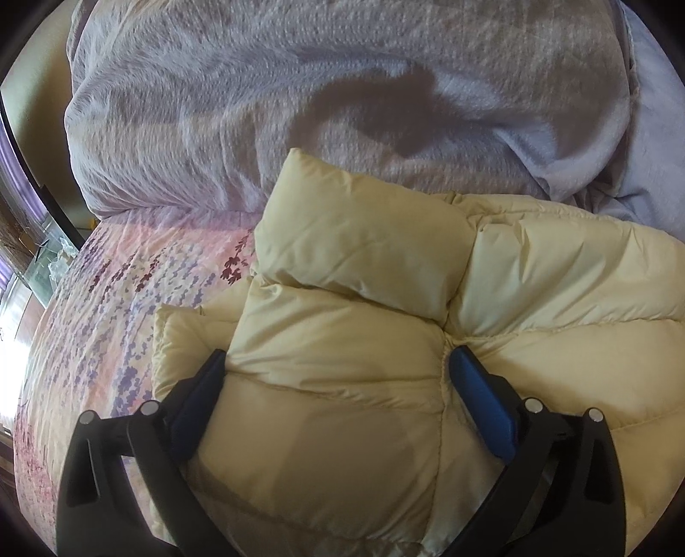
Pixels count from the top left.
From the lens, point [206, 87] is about 115 mm away.
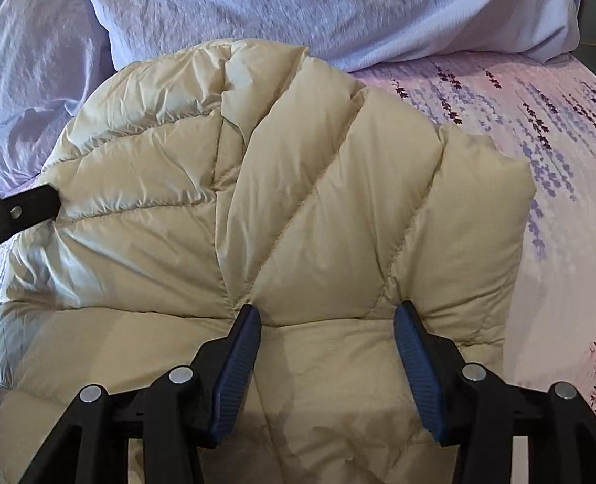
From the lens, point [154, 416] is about 61 mm away.
